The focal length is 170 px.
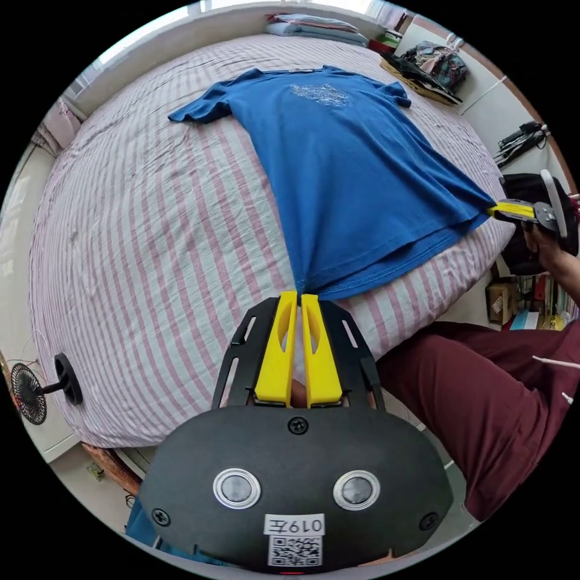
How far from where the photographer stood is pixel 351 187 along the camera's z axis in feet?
0.953

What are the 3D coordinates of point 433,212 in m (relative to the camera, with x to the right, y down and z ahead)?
(0.336, -0.196, 0.299)

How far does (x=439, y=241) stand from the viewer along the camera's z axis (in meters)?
0.296

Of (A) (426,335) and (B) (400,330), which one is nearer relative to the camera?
(B) (400,330)

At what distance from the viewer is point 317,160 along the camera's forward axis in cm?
28.8

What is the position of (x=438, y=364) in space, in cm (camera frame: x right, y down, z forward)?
(33.2, 16.1, 28.5)

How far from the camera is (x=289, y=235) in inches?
11.23

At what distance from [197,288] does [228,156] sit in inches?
11.68

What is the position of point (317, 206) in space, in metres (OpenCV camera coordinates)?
(0.043, -0.156, 0.282)

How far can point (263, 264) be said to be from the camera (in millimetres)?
299

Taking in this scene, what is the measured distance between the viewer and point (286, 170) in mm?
285

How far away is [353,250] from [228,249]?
231 millimetres

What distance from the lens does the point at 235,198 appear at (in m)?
0.291

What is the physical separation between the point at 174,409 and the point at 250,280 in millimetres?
345

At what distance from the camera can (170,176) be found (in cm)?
28.0

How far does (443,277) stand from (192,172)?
62.0 cm

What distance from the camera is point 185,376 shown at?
0.279m

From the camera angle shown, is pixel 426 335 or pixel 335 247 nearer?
pixel 335 247

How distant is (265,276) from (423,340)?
43.0cm

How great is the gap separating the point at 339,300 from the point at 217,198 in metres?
0.306

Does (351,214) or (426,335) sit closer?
(351,214)
